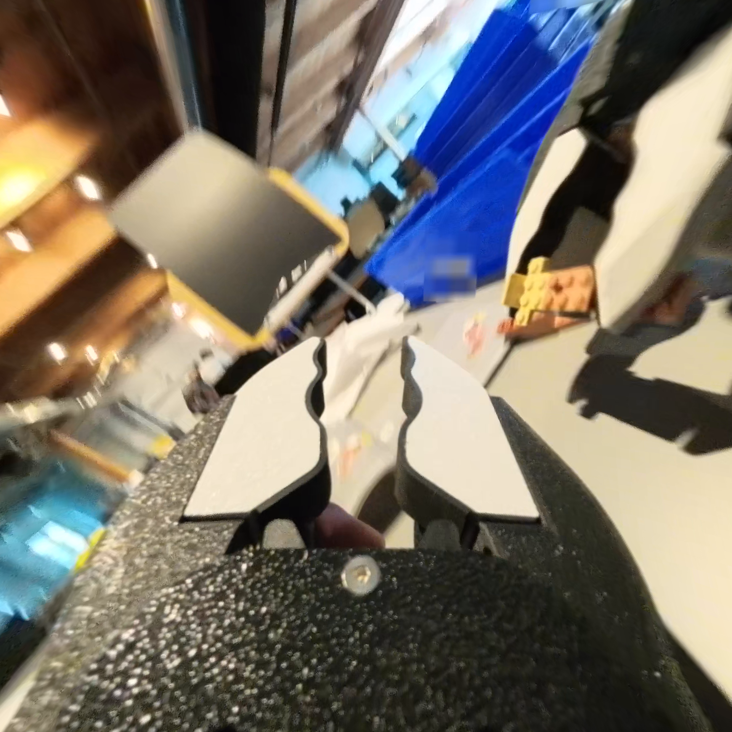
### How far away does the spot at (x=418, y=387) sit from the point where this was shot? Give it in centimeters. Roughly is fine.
about 10 cm

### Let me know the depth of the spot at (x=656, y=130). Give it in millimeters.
about 106 mm

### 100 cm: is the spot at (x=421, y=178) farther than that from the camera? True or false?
true

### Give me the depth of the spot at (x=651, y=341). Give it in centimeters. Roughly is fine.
about 16 cm

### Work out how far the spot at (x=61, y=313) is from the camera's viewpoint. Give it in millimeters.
about 4326 mm

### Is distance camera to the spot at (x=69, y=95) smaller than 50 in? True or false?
false

